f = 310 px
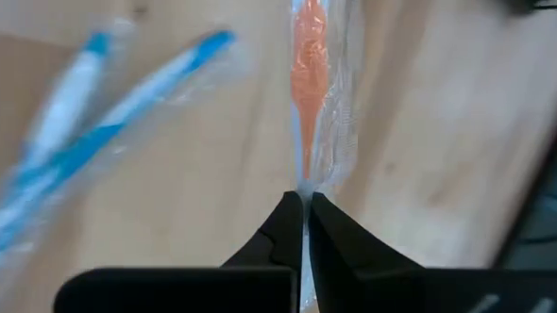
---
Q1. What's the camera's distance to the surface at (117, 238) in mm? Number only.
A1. 184

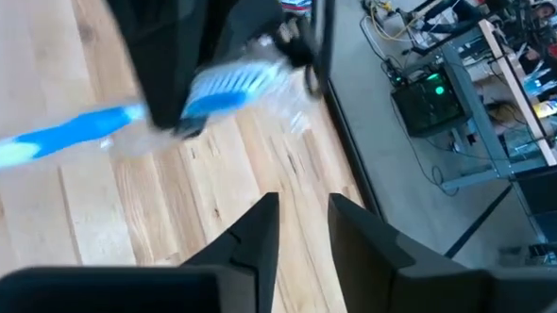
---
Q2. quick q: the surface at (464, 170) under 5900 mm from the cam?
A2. yes

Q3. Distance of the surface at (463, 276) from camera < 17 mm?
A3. no

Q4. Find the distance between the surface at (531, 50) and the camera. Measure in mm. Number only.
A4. 2685

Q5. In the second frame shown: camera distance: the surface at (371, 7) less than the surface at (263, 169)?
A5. no

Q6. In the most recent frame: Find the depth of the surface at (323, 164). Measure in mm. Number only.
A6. 534

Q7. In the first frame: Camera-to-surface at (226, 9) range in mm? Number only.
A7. 168

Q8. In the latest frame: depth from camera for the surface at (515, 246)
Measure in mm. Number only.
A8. 3585

